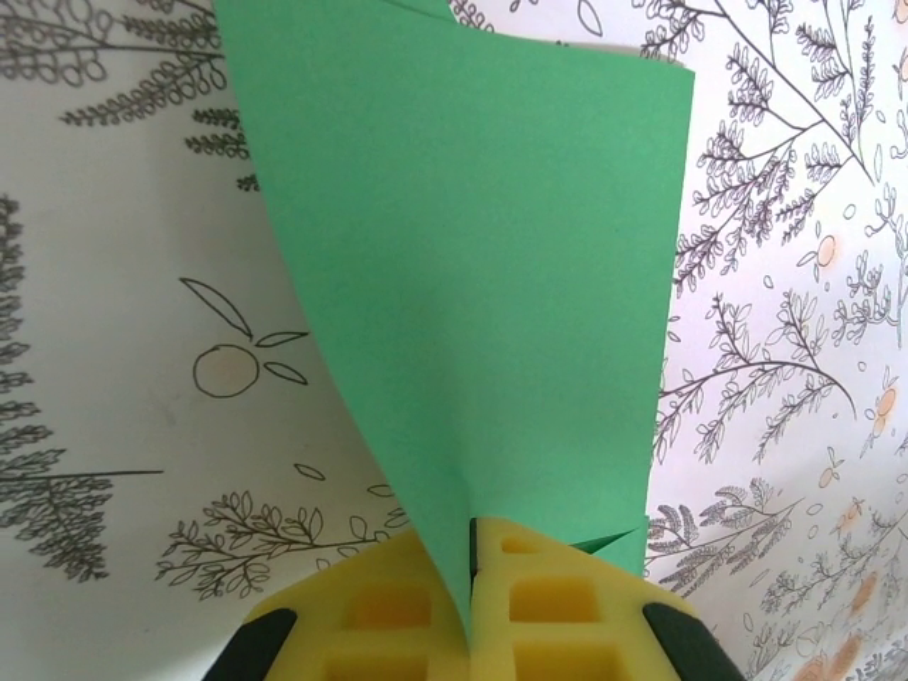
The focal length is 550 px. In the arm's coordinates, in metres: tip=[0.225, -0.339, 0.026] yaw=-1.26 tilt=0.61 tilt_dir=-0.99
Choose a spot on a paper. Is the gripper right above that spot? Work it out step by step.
Paper: pixel (483, 256)
Spot straight below the gripper: (448, 524)
Offset right in the picture: about 0.010 m
Offset up in the picture: about 0.046 m
Picture right, in the arm's axes = (cos(yaw), sin(yaw)) = (cos(-1.26), sin(-1.26)) = (0.306, -0.952)
Picture up, in the arm's axes = (-sin(yaw), cos(yaw)) = (0.952, 0.306)
Move = offset right * picture right + offset up * picture up = 0.010 * (0.306, -0.952) + 0.046 * (0.952, 0.306) = (0.047, 0.005) m
Target = tip + move = (0.225, -0.339) + (0.047, 0.005) = (0.272, -0.334) m
Length of the move = sqrt(0.047^2 + 0.005^2) = 0.047 m
Lined up (within 0.02 m)? 0.047 >= 0.02, so no
